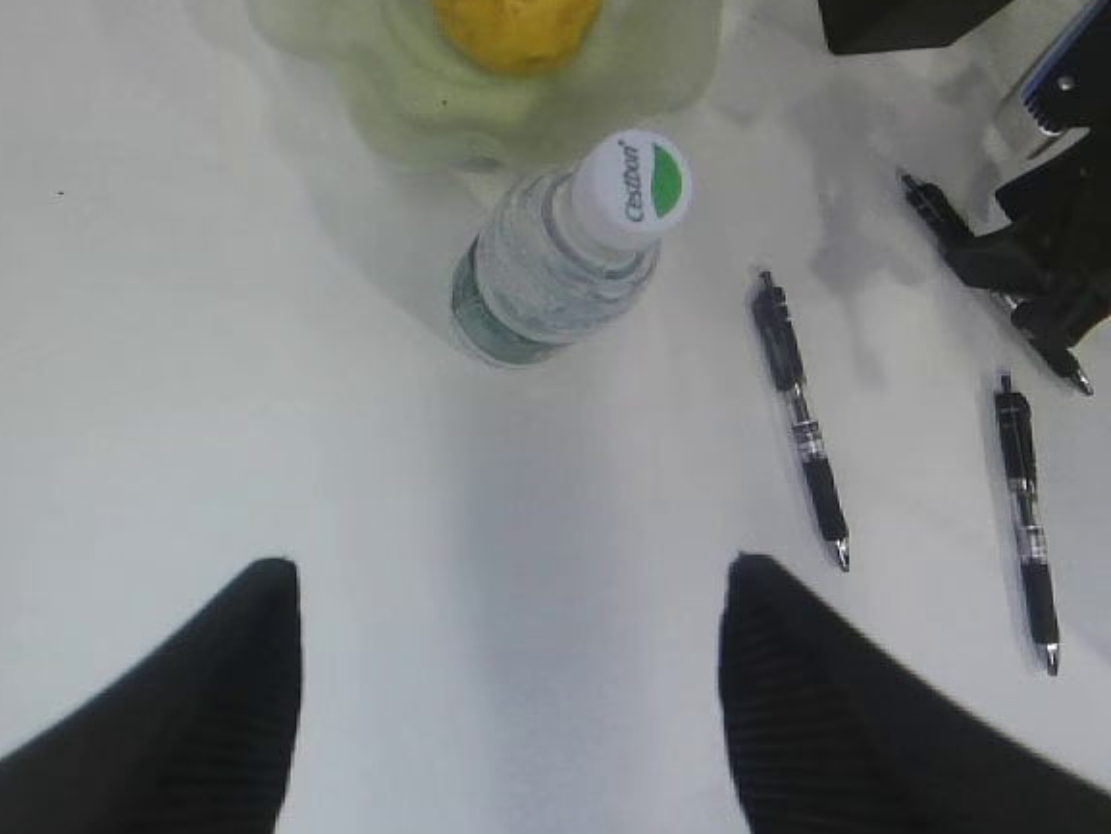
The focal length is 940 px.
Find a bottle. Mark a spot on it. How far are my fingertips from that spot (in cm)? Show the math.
Where the fingertips would meet: at (515, 623), depth ≈ 12.0 cm
Bottle: at (561, 260), depth ≈ 29.7 cm
Forward = object depth − fingertip depth = 29.7 − 12.0 = 17.7 cm
Right of the fingertips ≈ 1.8 cm
Down from the fingertips ≈ -6.7 cm
Distance = √(forward² + right² + down²) = √(17.7² + 1.8² + (-6.7)²) = 19.0 cm
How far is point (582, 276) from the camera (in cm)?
29.7
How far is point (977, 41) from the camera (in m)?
0.513
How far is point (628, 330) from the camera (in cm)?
45.0
